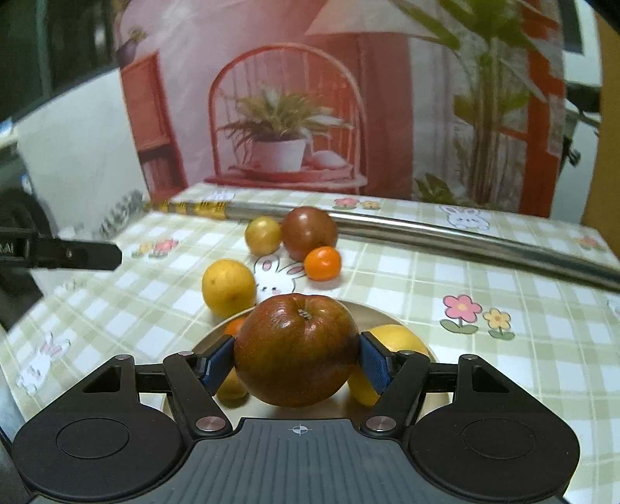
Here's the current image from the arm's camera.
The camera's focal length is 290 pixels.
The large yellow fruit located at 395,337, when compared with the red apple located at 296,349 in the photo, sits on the right.
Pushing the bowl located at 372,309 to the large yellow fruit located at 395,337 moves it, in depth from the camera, closer
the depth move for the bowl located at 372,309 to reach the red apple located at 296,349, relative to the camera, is closer
